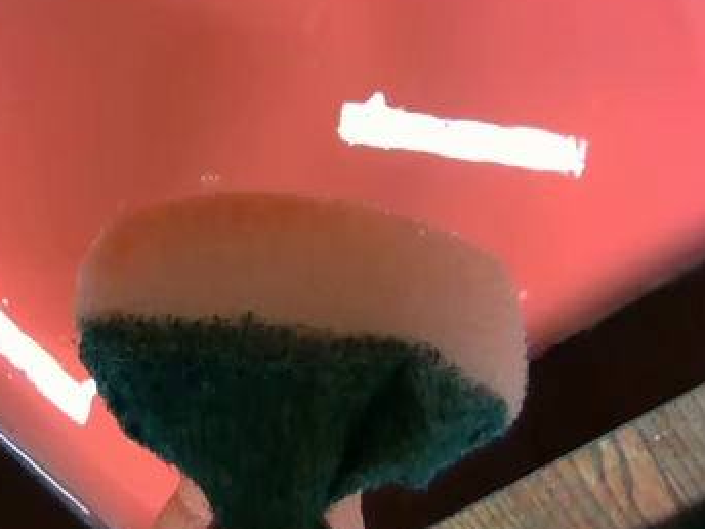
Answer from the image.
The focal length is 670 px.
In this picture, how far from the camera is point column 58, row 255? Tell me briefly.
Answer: The range from the camera to point column 58, row 255 is 17.1 centimetres.
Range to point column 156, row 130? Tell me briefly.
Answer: Seen from the camera, point column 156, row 130 lies at a depth of 16.2 centimetres.
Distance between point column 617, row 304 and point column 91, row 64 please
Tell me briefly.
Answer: The estimated distance from point column 91, row 64 to point column 617, row 304 is 15.4 centimetres.
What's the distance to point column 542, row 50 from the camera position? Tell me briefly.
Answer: The camera sees point column 542, row 50 at a depth of 16.8 centimetres.
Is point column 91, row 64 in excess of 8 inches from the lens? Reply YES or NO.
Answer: NO
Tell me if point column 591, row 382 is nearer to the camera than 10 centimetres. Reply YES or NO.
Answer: NO
